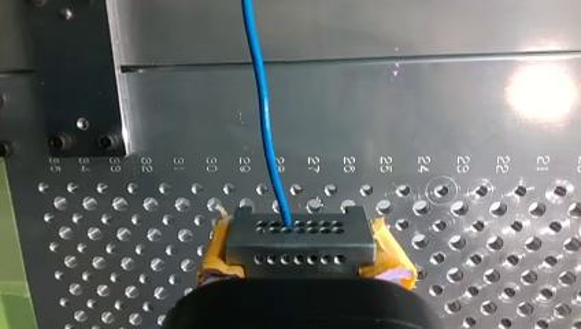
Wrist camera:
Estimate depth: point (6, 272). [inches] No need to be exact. I'd estimate 11 in.
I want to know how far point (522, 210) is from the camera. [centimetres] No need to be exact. It's about 22 cm away.
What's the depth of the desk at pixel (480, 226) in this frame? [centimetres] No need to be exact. Estimated at 23 cm.
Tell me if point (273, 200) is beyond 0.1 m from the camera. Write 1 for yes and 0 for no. 1
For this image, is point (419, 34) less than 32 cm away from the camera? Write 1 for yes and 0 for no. 1
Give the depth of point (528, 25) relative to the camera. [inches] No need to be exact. About 8 in from the camera.
